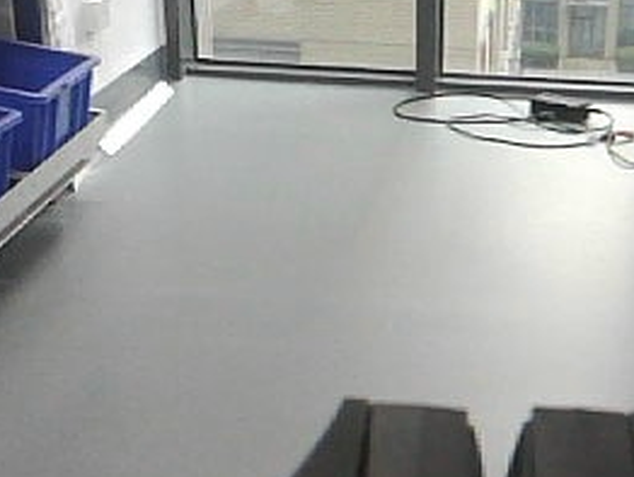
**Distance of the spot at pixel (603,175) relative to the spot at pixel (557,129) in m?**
I'd say 0.42 m.

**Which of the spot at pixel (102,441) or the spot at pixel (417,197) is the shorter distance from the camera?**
The spot at pixel (102,441) is closer to the camera.

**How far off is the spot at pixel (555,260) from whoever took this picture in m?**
The spot at pixel (555,260) sits about 2.53 m away.

